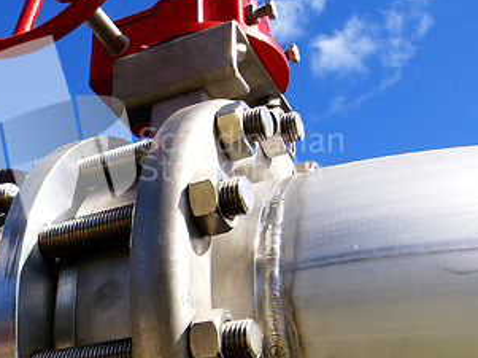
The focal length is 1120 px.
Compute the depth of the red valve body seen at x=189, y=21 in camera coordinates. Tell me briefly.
Somewhere near 84.3 centimeters.
